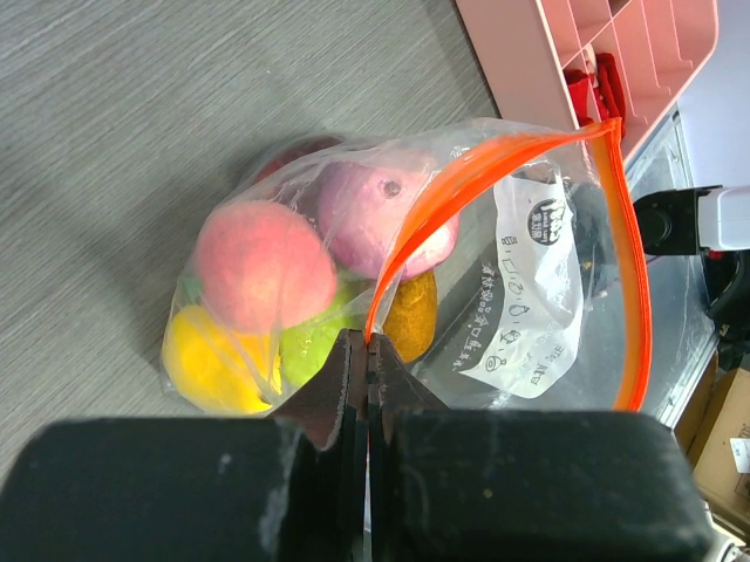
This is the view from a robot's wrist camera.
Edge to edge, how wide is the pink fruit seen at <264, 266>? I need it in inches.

2.5 in

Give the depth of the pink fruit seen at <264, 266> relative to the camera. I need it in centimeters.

22.4 cm

